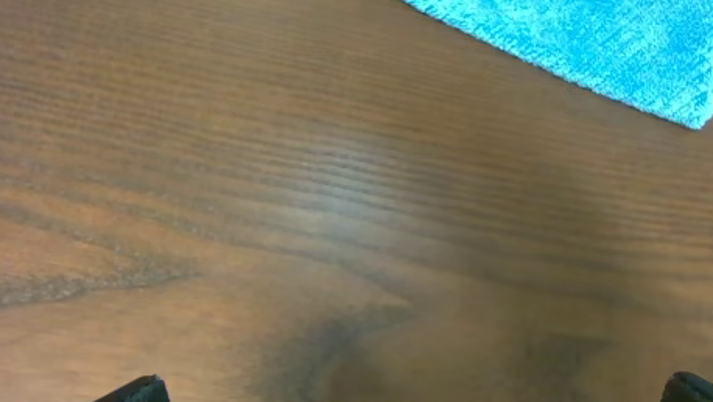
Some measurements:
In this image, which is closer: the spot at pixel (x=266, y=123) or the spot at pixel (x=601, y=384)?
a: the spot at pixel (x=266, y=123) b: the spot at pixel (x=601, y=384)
b
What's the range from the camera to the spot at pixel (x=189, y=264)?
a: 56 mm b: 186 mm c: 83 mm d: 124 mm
b
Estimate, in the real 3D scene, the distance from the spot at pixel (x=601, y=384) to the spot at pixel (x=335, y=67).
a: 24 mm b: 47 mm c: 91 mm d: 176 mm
d
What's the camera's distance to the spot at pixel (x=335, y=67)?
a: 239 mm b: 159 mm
a
